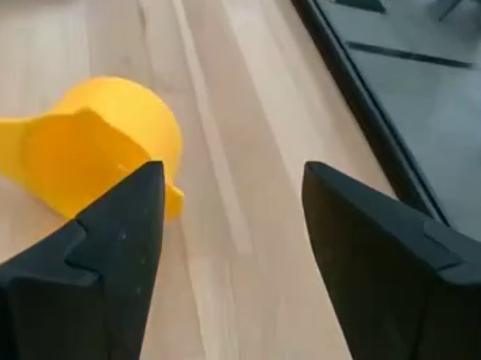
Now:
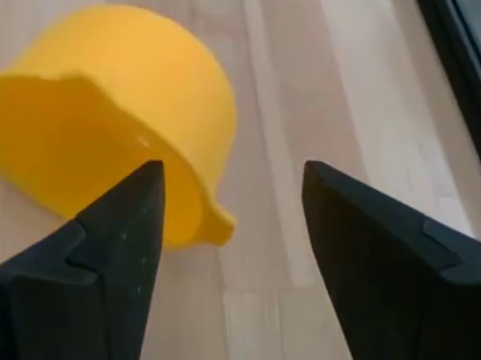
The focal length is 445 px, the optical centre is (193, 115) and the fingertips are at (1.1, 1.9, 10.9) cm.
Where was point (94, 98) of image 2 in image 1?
[97, 124]
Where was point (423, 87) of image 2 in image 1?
[335, 124]
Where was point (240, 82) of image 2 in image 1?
[189, 122]
